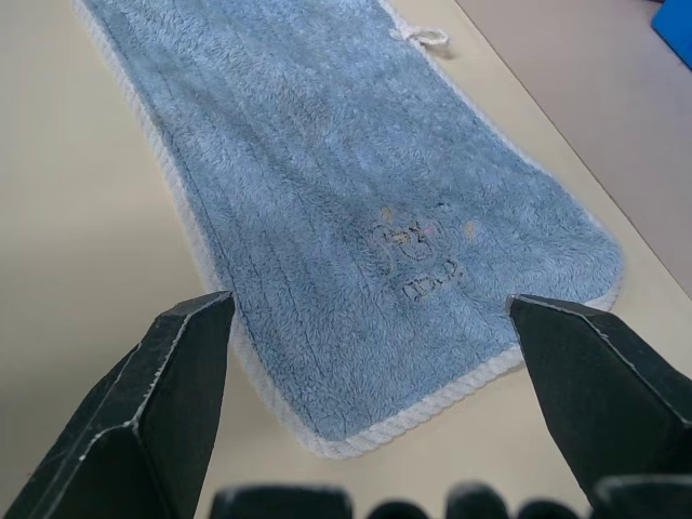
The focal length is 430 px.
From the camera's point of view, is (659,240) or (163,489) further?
(659,240)

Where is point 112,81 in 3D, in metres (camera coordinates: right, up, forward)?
(-0.128, 0.099, 0.238)

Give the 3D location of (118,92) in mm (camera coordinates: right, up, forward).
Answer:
(-124, 92, 236)

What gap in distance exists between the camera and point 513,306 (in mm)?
99

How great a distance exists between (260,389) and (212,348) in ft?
0.346

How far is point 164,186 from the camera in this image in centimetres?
21.6

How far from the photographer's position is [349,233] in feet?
0.733

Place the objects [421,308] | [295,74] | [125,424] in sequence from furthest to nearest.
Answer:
[295,74] → [421,308] → [125,424]

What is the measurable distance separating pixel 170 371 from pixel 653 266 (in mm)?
291

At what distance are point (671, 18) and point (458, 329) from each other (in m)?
0.358

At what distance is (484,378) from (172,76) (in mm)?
237

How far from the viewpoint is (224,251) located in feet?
0.678

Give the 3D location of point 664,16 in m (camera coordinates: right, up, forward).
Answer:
(0.279, 0.209, 0.369)

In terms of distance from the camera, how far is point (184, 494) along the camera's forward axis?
67 millimetres

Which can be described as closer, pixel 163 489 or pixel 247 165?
pixel 163 489

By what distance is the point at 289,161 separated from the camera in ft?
0.771

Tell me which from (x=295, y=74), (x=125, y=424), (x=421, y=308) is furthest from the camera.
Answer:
(x=295, y=74)

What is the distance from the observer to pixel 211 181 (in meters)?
0.222

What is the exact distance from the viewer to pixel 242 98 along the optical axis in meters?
0.248

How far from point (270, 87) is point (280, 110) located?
1.9cm

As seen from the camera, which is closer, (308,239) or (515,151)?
(308,239)

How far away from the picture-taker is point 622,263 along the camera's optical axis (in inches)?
9.94

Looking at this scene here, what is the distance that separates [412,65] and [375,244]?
144 mm
